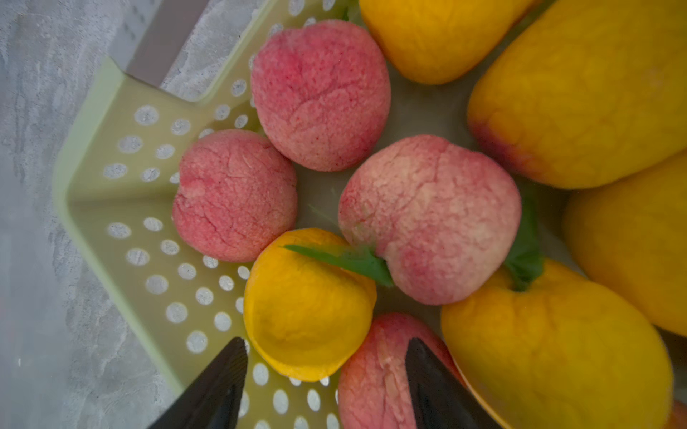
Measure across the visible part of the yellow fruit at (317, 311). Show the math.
Real span ≈ 5.8 cm
Opposite edges: (258, 257), (357, 349)
Span in the image = √((357 − 258)² + (349 − 257)²) = 135 px
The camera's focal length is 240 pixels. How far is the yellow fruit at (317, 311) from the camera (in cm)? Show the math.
Depth = focal length × real span / span in the image = 240 × 5.8 / 135 = 10.3 cm
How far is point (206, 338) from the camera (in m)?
0.111
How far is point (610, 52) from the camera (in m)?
0.066
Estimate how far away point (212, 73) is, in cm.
17.3
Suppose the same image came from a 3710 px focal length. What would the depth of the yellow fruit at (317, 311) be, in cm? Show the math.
Depth = focal length × real span / span in the image = 3710 × 5.8 / 135 = 159.4 cm
